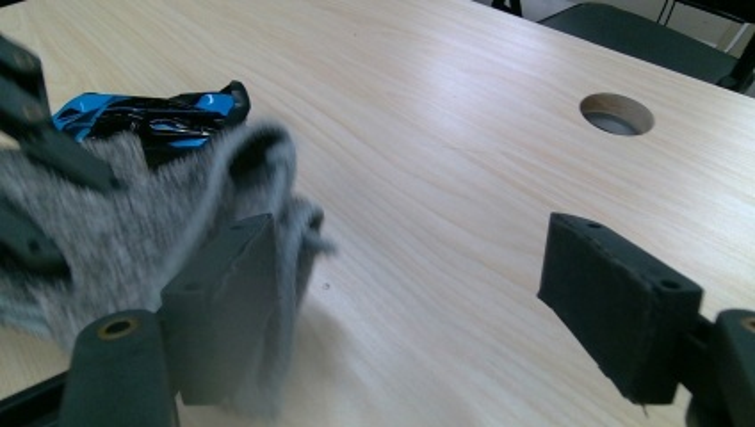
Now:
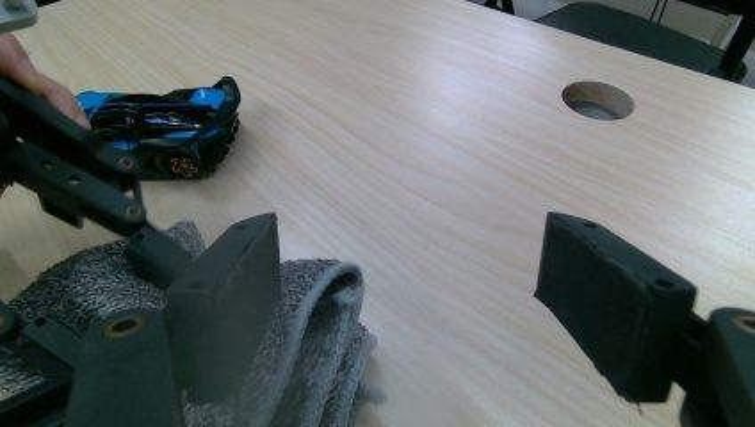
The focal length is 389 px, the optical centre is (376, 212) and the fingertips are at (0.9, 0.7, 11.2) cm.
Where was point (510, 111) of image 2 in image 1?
[526, 123]
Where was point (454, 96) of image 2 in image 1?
[470, 106]
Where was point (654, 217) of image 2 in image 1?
[670, 239]
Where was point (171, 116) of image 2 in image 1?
[178, 123]
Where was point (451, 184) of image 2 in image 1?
[467, 200]
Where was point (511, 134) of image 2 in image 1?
[528, 148]
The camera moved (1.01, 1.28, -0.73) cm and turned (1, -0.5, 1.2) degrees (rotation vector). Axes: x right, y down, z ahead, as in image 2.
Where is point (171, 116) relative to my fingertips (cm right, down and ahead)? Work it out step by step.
Same point in image 1: (178, 123)
Lens distortion: small
With the camera's turn undone = (178, 123) rotated by (-1, 0.5, -1.2) degrees = (181, 135)
Shift in y = 135 - 116 = 19 px
Pixels from centre = 135 - 212 = -77 px
Depth = (focal length * move down - pixels from centre * move ahead) / shift = (389 * 1.28 - (-77) * (-0.73)) / 19 = (497.92 - 56.21) / 19 = 441.71 / 19 = 23.2 cm
Right of the camera = (x - centre x) * depth / focal length = (171 - 376) * 23.2 / 389 = -12.2 cm
Down from the camera = (y - centre y) * depth / focal length = (116 - 212) * 23.2 / 389 = -5.7 cm
Offset = (right, down, depth) - fingertips = (-12.2, -5.7, 23.2) - (0.9, 0.7, 11.2) = (-13.1, -6.4, 12.0) cm
Would closing now pinch that exact spot? no
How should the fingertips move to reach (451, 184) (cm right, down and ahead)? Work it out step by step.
Same point in image 1: (467, 200)
Lens distortion: small
With the camera's turn undone = (467, 200) rotated by (-1, 0.5, -1.2) degrees = (470, 205)
Shift in y = 205 - 184 = 21 px
Pixels from centre = 205 - 212 = -7 px
Depth = (focal length * move down - pixels from centre * move ahead) / shift = (389 * 1.28 - (-7) * (-0.73)) / 21 = (497.92 - 5.11) / 21 = 492.81 / 21 = 23.5 cm
Right of the camera = (x - centre x) * depth / focal length = (451 - 376) * 23.5 / 389 = 4.5 cm
Down from the camera = (y - centre y) * depth / focal length = (184 - 212) * 23.5 / 389 = -1.7 cm
Offset = (right, down, depth) - fingertips = (4.5, -1.7, 23.5) - (0.9, 0.7, 11.2) = (3.6, -2.4, 12.3) cm
Would closing now pinch that exact spot? no
